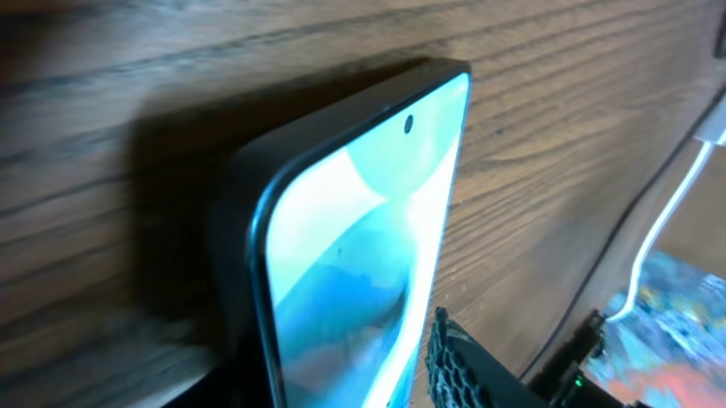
Horizontal and vertical move so the jaws point at the phone? Use a full sentence. Relative to where the gripper currently aims, the phone lies 0.2 inches to the left and 1.8 inches up.
How far back from the lens is the phone? Use a full sentence. The distance between the lens and the phone is 2.3 inches.
